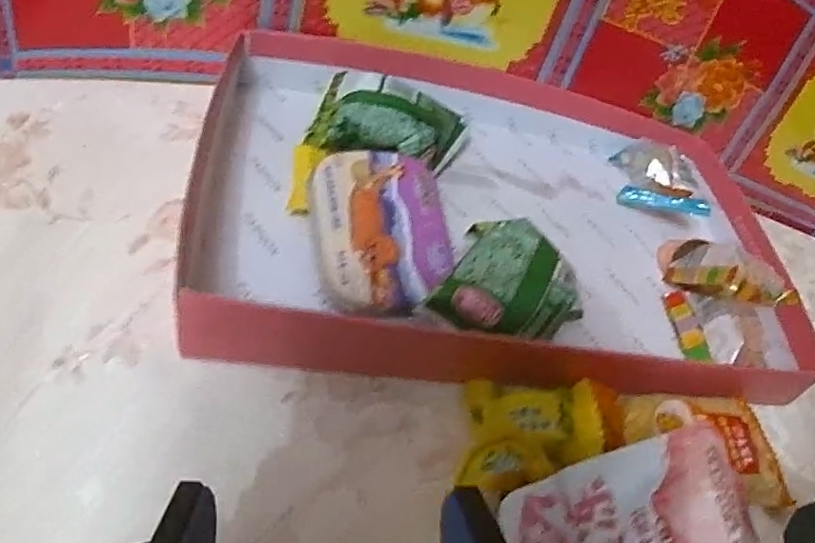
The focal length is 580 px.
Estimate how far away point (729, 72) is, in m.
0.253
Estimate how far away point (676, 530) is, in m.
0.132
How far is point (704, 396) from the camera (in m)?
0.194
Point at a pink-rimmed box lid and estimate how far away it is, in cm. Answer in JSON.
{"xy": [540, 125], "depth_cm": 29.5}
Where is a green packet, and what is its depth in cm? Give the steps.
Position in the image: (509, 284)
Edge pixels: (462, 255), (569, 320)
Size in pixels = sqrt((569 - 462)^2 + (320 - 255)^2) = 125 px
True size: about 4.1 cm
Depth = focal length * true size / size in pixels = 580 * 4.1 / 125 = 19.0 cm
